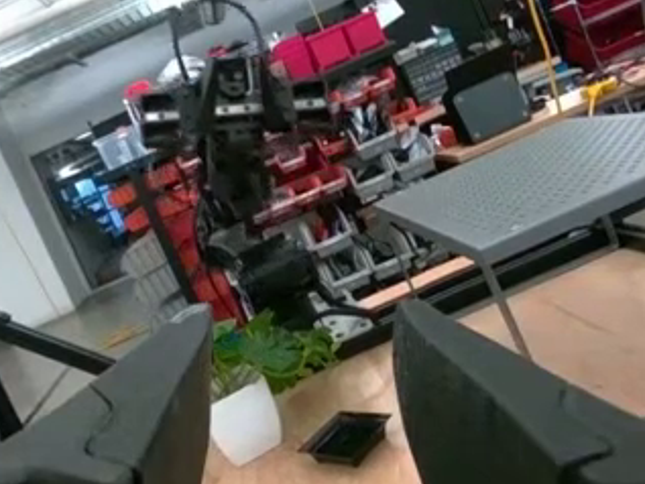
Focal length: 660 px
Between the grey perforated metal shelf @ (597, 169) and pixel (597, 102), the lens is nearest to the grey perforated metal shelf @ (597, 169).
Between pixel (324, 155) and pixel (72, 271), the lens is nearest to pixel (324, 155).
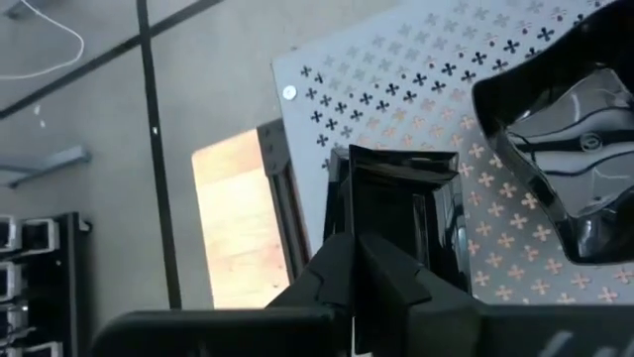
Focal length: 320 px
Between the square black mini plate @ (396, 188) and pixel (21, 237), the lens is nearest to the square black mini plate @ (396, 188).
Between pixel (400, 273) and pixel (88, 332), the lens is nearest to pixel (400, 273).
